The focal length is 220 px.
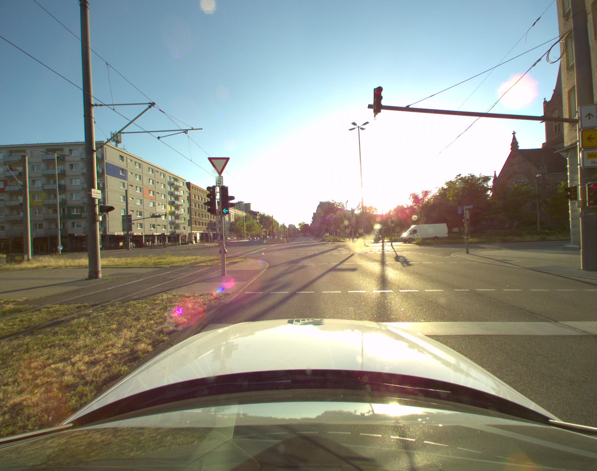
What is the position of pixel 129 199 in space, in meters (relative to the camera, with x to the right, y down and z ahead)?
(-38.07, -7.53, 49.17)

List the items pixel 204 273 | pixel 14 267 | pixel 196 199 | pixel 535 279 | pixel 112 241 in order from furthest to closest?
pixel 196 199 → pixel 112 241 → pixel 14 267 → pixel 204 273 → pixel 535 279

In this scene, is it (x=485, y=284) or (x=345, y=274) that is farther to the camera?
(x=345, y=274)

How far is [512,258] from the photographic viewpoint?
12.1 meters

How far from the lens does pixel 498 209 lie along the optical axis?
4423cm

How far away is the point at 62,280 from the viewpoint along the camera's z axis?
345 inches

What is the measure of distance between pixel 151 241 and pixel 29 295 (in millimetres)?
62264

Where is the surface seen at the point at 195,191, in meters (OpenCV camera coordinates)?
(-37.61, -14.96, 78.61)

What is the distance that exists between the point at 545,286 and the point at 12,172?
240 ft

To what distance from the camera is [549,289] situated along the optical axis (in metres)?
6.01

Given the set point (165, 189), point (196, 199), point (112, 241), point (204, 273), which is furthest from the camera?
point (196, 199)

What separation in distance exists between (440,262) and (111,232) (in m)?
55.5

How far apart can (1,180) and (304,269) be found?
68644mm

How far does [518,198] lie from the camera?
130ft

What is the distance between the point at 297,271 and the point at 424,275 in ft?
16.0

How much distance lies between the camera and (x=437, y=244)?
84.8 feet

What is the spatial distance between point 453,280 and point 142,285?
10243 mm

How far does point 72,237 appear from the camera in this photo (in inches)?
1728

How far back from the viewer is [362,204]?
26996mm

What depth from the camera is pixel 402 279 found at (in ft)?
24.2

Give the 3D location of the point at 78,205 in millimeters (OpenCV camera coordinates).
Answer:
(-43430, -5595, 43228)

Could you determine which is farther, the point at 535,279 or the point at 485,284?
the point at 535,279

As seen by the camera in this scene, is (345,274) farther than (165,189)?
No
